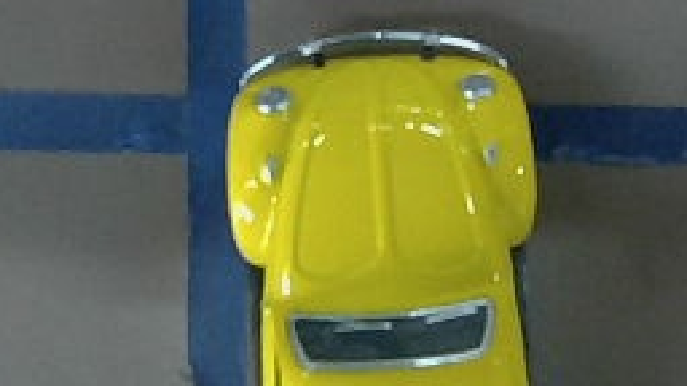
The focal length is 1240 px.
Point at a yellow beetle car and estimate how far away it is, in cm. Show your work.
Location: (382, 146)
Opposite edges: (261, 379), (524, 363)
Apparent size = sqrt((524 - 261)**2 + (379 - 363)**2) = 263 px
Real size ~ 3.8 cm
Depth = focal length * real size / apparent size = 1240 * 3.8 / 263 = 17.9 cm
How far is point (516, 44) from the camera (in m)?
0.21
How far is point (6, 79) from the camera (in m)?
0.20
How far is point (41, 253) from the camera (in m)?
0.21
